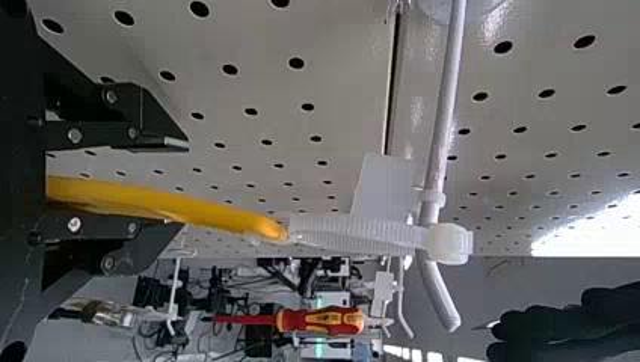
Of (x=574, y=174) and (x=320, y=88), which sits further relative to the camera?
(x=574, y=174)

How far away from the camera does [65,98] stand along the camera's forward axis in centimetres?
11.8

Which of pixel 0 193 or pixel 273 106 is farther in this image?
pixel 273 106

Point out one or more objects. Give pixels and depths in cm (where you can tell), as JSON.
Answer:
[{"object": "bent yellow handle", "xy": [151, 202], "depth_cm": 8.1}, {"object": "white zip tie", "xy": [363, 230]}]

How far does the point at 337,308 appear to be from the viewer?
1.235ft

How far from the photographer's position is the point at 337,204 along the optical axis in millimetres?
279

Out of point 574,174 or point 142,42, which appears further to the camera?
point 574,174

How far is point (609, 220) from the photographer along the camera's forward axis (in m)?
0.29

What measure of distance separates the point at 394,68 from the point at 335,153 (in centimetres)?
7.2

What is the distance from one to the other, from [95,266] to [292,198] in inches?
6.67

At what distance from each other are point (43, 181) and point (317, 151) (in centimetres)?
14.0

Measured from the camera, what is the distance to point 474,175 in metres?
0.22

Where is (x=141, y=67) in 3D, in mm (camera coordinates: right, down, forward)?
(-77, -49, 139)

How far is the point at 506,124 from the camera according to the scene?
17.1cm

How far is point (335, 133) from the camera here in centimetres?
18.3

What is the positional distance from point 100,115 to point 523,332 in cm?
24.3

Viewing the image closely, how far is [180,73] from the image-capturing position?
143 mm

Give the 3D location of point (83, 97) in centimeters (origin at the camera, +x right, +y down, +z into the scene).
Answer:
(-8.5, -3.0, 11.7)
